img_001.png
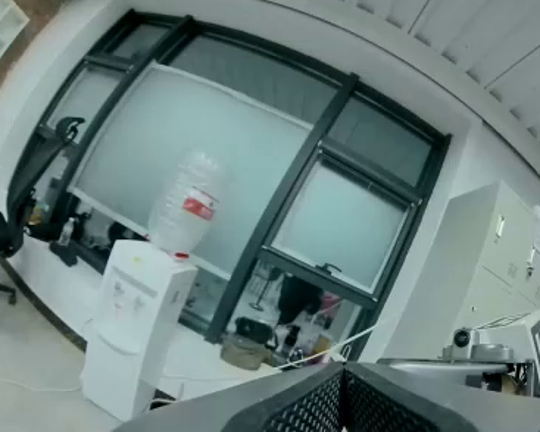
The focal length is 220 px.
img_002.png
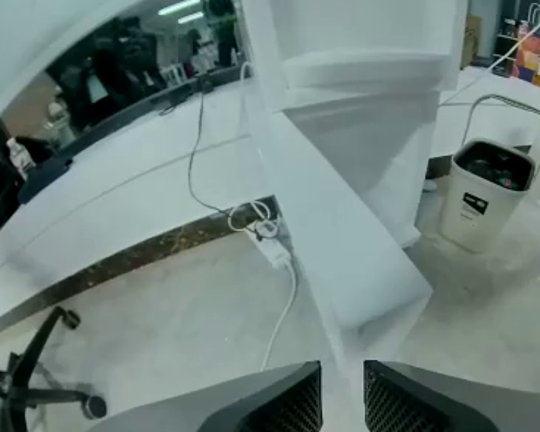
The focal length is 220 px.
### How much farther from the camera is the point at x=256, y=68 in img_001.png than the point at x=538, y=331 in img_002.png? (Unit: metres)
1.57 m

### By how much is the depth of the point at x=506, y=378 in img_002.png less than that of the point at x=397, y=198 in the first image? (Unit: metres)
1.20 m

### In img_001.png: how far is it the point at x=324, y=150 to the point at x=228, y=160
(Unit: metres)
~0.66 m

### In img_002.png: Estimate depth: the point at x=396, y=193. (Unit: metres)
~0.45 m

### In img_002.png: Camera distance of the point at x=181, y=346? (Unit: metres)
~0.51 m

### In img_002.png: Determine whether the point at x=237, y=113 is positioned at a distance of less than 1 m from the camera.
yes

